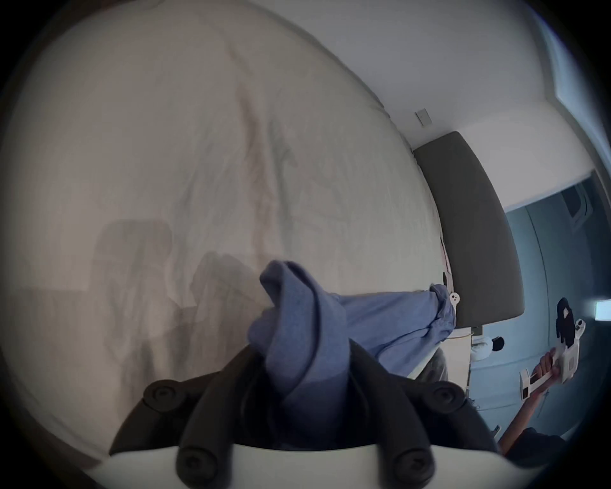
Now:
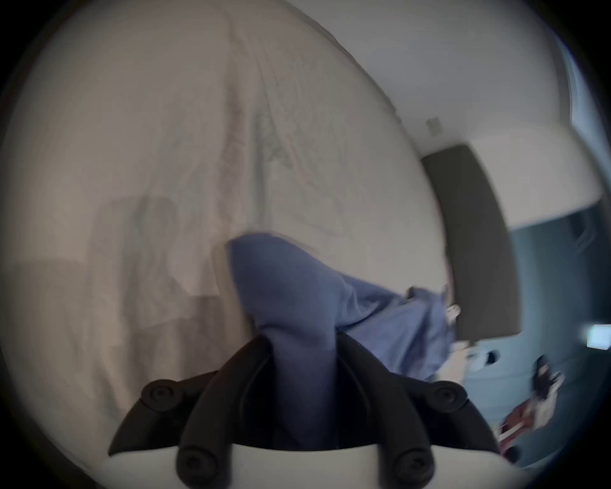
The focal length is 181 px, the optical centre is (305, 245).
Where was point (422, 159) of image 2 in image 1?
[413, 151]
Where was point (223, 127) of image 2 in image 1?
[242, 134]
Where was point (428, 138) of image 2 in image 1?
[417, 131]
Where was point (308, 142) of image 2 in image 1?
[309, 144]
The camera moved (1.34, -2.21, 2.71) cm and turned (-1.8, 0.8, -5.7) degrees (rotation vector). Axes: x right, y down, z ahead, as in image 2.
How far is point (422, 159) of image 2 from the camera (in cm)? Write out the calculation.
Match in image 1: (413, 151)
Lens distortion: too large to triangulate
Depth ~ 128.6 cm
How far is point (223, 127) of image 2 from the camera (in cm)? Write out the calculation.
Match in image 1: (242, 134)
Lens distortion: too large to triangulate
Depth ~ 10.9 cm
